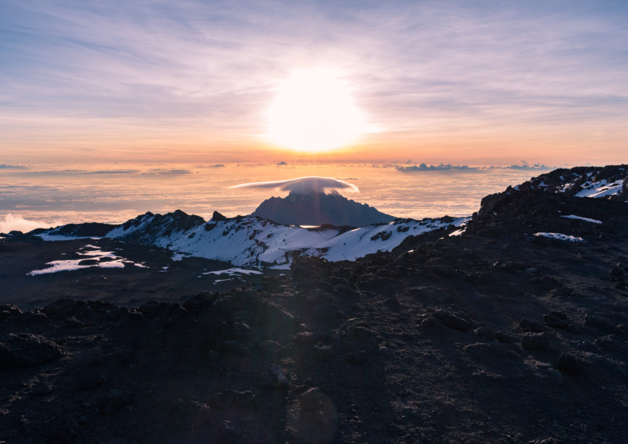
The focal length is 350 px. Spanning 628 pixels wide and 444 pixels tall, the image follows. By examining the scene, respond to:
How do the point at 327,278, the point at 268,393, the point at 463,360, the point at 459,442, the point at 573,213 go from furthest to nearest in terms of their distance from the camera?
the point at 573,213
the point at 327,278
the point at 463,360
the point at 268,393
the point at 459,442

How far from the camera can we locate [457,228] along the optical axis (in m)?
42.0

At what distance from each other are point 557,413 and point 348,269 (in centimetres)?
1280

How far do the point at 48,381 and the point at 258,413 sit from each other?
4.82 metres

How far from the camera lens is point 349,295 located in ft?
51.0

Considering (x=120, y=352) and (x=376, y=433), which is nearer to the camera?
(x=376, y=433)

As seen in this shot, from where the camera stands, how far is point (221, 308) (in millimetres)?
12281

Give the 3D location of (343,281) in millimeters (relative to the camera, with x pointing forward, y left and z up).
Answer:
(16859, -1415, -2874)

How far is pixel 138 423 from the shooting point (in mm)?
7047

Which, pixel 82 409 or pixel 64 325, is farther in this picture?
pixel 64 325

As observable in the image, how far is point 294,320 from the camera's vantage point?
41.8 feet

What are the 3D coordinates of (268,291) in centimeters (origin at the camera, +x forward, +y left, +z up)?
(1662, 219, -333)

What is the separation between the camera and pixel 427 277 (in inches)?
701

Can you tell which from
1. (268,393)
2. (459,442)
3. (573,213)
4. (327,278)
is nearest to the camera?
(459,442)

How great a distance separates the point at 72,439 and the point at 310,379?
5.00 meters

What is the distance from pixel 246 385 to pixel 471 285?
1245 centimetres

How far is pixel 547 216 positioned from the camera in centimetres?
3384

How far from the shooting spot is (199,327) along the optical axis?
10.7 m

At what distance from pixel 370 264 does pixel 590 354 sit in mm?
12082

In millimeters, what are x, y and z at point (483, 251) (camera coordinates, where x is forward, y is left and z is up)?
(23422, -11439, -1965)

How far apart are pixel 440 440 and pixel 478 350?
4.30 metres

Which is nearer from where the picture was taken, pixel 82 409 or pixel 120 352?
pixel 82 409

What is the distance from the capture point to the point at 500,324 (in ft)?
41.1
